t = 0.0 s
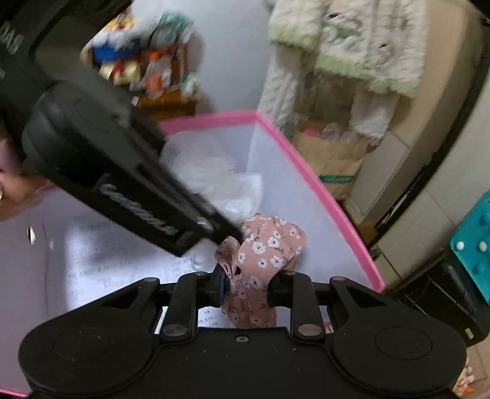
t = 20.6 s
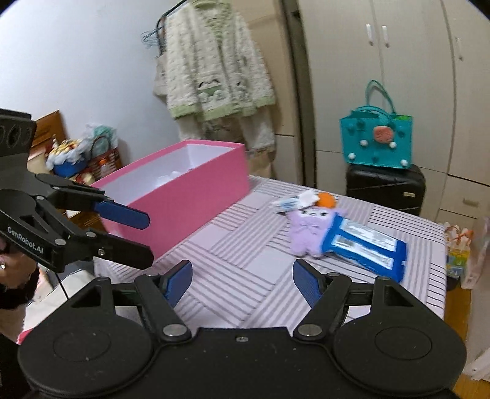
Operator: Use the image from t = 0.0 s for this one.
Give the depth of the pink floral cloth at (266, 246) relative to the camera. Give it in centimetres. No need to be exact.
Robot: 11 cm
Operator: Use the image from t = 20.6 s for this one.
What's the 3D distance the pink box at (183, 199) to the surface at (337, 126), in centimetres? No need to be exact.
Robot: 91 cm
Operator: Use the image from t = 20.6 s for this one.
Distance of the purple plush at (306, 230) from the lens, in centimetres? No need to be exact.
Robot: 32 cm
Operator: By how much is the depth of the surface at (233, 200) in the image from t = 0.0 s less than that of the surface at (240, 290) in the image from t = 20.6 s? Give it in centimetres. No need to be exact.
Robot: 13 cm
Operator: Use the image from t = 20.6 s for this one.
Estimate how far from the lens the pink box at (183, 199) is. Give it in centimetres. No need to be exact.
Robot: 37 cm
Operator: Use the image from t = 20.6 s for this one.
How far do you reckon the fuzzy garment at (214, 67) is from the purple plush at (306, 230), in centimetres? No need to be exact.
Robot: 94 cm
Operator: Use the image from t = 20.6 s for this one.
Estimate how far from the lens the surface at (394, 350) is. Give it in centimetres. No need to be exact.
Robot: 4 cm
